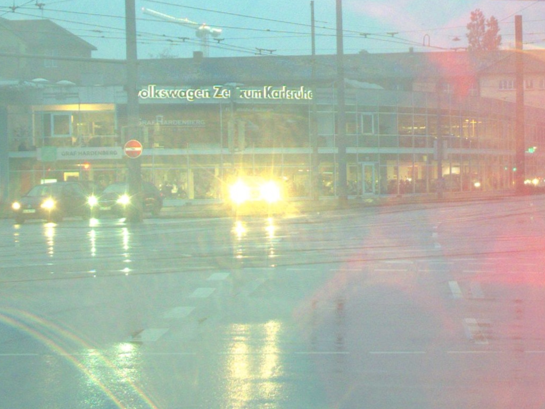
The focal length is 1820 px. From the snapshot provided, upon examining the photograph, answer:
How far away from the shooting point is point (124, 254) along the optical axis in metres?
60.6

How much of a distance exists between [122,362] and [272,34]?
1189 centimetres

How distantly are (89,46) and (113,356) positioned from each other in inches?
403

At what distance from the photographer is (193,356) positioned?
6049 cm

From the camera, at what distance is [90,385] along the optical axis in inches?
2374

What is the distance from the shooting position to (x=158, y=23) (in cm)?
6040

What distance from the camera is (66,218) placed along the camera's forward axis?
60.4 m

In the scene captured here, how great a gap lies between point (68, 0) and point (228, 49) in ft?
18.1

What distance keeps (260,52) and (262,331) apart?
922 centimetres

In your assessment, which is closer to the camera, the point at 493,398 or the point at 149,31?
the point at 493,398

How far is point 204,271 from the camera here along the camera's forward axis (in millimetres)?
60688

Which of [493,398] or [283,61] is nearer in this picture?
[493,398]

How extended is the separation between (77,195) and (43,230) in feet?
5.35

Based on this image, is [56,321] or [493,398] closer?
[493,398]

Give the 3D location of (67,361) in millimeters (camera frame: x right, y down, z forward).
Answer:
(-6761, 5168, 60283)

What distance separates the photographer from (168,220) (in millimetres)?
60742

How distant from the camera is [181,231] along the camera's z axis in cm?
6072

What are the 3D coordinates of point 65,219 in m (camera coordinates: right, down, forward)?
(-6.85, 0.48, 60.40)

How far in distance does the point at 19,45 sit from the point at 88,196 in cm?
542

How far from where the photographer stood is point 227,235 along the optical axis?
6066cm

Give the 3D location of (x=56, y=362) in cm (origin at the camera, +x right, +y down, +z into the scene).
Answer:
(-713, 517, 6020)
